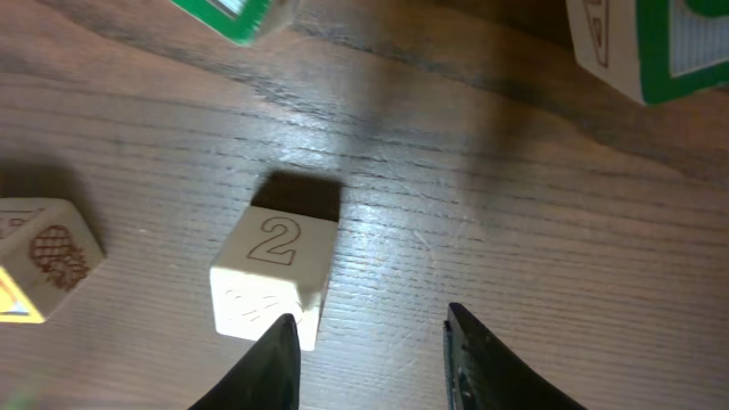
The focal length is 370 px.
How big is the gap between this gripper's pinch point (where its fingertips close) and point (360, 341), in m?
0.07

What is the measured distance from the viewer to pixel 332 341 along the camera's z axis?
0.517 ft

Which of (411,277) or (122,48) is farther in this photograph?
(411,277)

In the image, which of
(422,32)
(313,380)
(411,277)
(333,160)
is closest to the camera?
(422,32)

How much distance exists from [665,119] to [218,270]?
0.12m

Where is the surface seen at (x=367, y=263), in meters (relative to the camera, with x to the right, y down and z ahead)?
(0.002, 0.021, 0.131)

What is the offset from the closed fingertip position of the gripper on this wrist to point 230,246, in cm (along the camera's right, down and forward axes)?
(-3.7, -2.2, 1.1)

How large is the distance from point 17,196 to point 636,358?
0.786ft

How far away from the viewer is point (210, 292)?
0.15 m

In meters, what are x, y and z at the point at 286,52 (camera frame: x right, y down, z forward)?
(-0.019, -0.038, 0.094)

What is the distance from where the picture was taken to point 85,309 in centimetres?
16.4

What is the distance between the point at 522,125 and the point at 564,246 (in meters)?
0.05

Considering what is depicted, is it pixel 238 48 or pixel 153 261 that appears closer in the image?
pixel 238 48

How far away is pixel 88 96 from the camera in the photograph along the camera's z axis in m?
0.11

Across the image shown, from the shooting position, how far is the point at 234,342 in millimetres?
166

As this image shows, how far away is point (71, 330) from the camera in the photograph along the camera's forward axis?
0.18m

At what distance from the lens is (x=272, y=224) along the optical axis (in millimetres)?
115

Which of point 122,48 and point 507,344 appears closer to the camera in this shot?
point 122,48

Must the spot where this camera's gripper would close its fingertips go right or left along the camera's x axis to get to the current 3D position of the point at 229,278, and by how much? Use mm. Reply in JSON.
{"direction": "left", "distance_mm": 36}

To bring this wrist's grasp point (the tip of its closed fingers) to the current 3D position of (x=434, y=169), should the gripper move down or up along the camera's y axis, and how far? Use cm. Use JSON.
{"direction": "up", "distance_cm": 4.5}

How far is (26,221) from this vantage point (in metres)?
0.12

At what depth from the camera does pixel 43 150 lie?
119mm

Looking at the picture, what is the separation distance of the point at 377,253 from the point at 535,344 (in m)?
0.08

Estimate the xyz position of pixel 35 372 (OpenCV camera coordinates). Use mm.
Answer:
(-180, 94, 203)

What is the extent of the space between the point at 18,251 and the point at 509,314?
163 millimetres

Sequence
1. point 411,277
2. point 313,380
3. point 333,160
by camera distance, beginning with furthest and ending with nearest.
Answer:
point 313,380
point 411,277
point 333,160

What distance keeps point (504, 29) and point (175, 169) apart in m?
0.10
